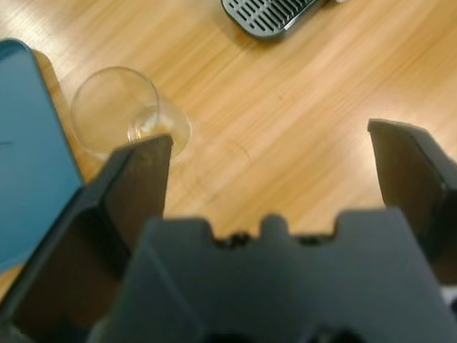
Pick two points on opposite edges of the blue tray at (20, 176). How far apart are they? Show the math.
Actual size ≈ 23.6 cm
Edge pixels: (20, 43), (20, 261)
Size in pixels = 261 - 43 = 218 px
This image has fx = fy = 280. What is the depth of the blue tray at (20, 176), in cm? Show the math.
Distance = focal length * actual size / size in pixels = 280 * 23.6 / 218 = 30.3 cm
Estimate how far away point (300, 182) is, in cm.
27.6
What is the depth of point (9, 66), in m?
0.310
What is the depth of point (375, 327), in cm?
4.0
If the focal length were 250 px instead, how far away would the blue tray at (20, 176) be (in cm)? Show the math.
Distance = focal length * actual size / size in pixels = 250 * 23.6 / 218 = 27.1 cm
